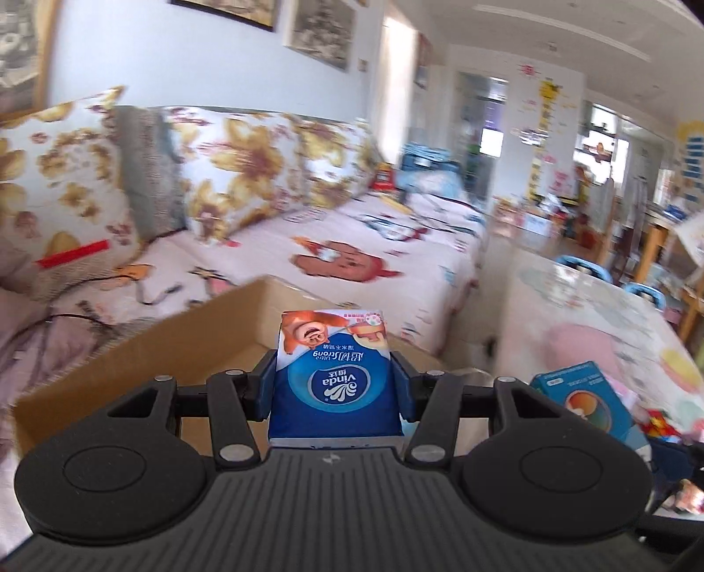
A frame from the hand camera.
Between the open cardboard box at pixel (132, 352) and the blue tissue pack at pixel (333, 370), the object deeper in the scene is the open cardboard box.
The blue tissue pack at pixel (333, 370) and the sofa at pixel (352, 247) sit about 828 mm from each other.
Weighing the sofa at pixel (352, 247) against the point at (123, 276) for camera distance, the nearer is the point at (123, 276).
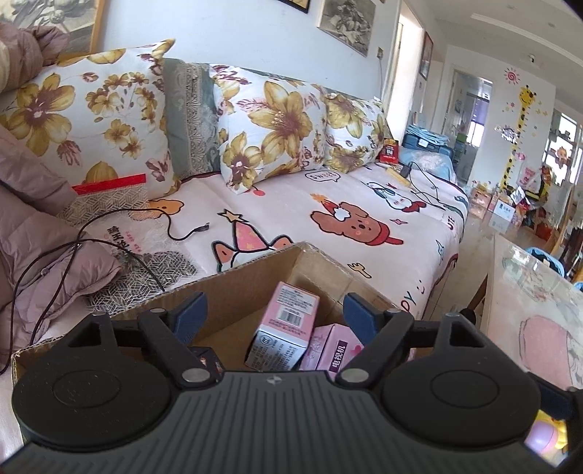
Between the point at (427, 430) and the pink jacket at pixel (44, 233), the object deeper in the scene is the pink jacket at pixel (44, 233).
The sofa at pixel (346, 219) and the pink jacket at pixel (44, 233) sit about 713 mm from each other.
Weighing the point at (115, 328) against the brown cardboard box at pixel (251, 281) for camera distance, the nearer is the point at (115, 328).
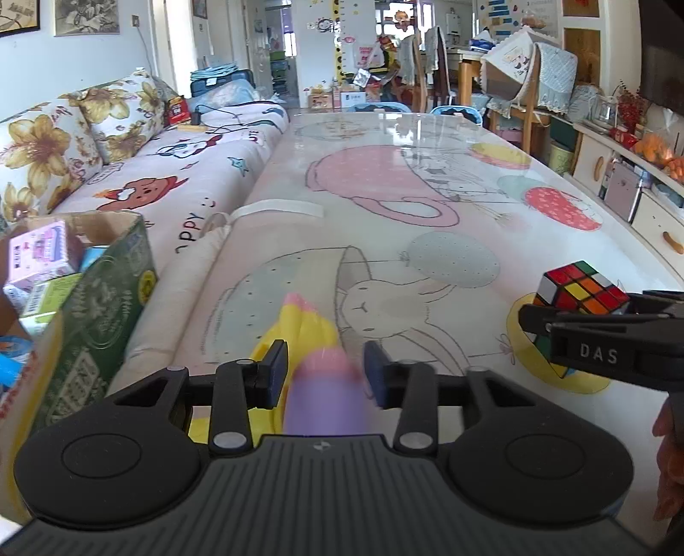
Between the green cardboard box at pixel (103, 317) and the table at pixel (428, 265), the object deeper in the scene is the table.
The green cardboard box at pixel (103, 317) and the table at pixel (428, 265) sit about 249 mm from each other.
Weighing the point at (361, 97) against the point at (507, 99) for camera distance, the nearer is the point at (507, 99).
